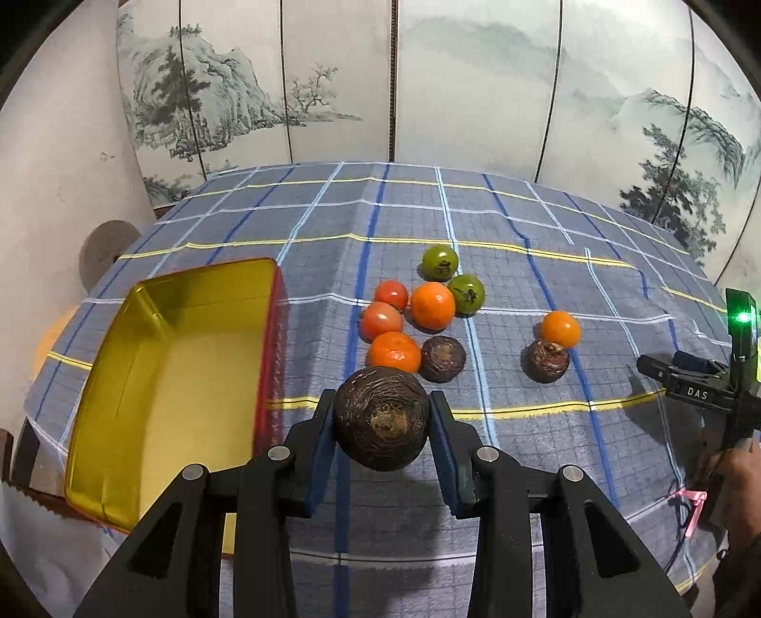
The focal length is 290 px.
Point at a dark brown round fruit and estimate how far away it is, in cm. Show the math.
Position in the image: (442, 363)
Edges: (440, 383), (445, 336)
Size in pixels = sqrt((445 - 440)^2 + (383 - 336)^2) = 47 px
Real size ≈ 3.6 cm
Depth = focal length * real size / size in pixels = 290 * 3.6 / 47 = 22.2 cm
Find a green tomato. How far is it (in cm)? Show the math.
Position in the image: (440, 262)
Edges: (421, 263), (458, 263)
Size in pixels = 458 - 421 = 37 px
Real size ≈ 3.8 cm
Depth = focal length * real size / size in pixels = 290 * 3.8 / 37 = 29.8 cm
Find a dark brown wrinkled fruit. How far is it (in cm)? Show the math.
Position in the image: (381, 404)
Edges: (334, 417), (427, 420)
Size in pixels = sqrt((427 - 334)^2 + (420 - 417)^2) = 93 px
Real size ≈ 3.5 cm
Depth = focal length * real size / size in pixels = 290 * 3.5 / 93 = 10.9 cm
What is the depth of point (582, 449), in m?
0.17
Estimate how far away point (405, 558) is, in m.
0.13
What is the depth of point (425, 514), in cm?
15.2
